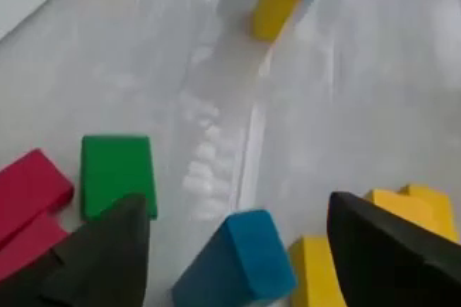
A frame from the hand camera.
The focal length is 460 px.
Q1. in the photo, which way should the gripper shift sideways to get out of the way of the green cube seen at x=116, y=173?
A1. right

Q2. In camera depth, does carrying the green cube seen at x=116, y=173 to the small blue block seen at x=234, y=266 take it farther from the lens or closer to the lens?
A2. closer

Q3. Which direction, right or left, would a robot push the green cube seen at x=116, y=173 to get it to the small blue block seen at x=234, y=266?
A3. right

